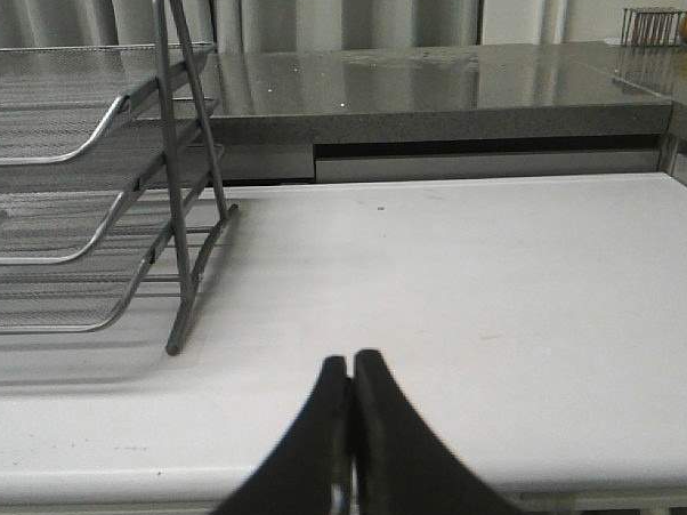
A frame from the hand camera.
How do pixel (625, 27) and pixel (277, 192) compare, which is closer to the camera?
pixel (277, 192)
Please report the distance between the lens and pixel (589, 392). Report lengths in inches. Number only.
15.1
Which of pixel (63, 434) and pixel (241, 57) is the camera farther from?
pixel (241, 57)
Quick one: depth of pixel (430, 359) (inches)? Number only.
16.5
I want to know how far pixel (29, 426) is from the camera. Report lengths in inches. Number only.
14.7
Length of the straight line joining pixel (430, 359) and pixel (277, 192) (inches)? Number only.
14.7
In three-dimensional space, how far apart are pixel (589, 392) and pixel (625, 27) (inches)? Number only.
40.8
